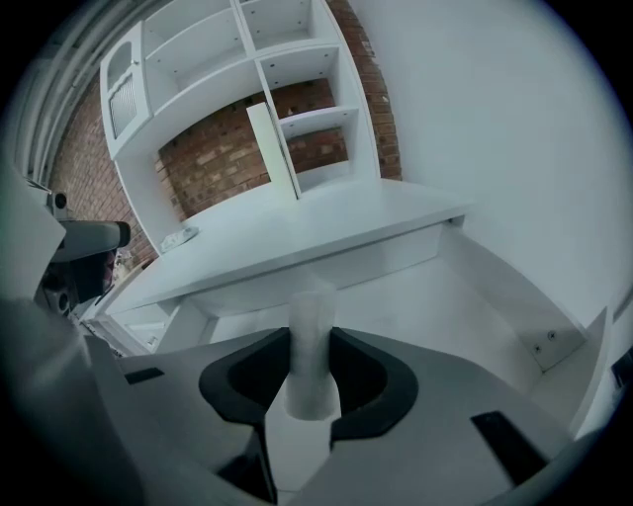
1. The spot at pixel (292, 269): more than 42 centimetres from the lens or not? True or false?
false
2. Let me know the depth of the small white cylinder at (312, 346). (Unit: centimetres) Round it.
~9 centimetres
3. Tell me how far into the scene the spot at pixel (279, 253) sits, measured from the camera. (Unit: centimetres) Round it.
~19 centimetres
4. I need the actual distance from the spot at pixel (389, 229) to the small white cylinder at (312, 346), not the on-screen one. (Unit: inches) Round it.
~6 inches
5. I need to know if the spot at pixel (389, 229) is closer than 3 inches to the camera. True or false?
false
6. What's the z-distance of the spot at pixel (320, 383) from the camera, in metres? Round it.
~0.09 metres
